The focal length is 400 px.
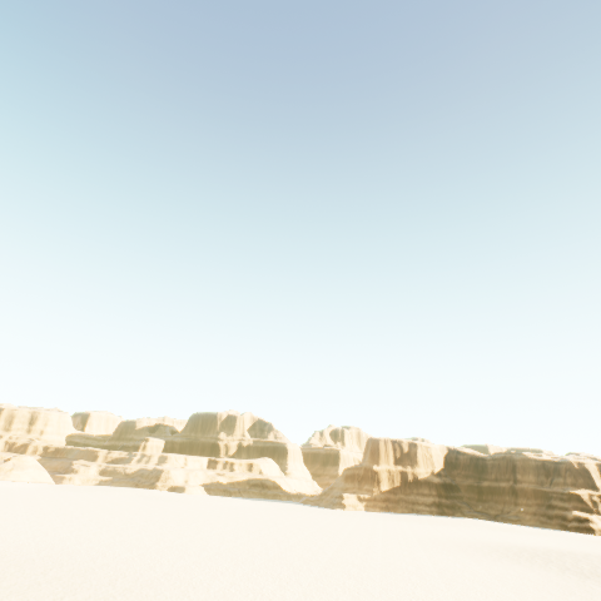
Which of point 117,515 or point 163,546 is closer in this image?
point 163,546

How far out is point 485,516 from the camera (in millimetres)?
81626

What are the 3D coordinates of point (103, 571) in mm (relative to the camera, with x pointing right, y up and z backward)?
(-10144, -13881, -20375)

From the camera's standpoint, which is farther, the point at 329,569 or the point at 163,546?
the point at 163,546

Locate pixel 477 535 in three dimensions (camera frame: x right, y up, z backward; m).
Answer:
(24.36, -32.70, -57.48)

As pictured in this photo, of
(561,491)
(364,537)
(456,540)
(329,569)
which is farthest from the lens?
(561,491)

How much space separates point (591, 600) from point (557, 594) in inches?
64.7

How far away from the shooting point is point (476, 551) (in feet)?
133

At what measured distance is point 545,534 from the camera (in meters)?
66.5

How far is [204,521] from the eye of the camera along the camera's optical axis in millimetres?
45170

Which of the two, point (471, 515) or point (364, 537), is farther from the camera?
point (471, 515)

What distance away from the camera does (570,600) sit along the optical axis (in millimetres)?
23764

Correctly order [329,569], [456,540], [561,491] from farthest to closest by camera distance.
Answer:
[561,491] > [456,540] > [329,569]

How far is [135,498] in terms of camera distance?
67.7 metres

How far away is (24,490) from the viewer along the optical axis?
6564 cm

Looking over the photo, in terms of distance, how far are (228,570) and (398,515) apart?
6179 cm

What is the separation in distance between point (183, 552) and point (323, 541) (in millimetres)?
15924

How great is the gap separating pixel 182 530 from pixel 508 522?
6836 cm

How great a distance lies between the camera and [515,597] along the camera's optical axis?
23.1 metres

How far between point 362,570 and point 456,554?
16038mm

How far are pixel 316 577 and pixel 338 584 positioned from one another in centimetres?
156

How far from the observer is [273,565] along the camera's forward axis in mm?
25651

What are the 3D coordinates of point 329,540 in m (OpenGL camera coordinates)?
(2.67, -23.15, -39.25)
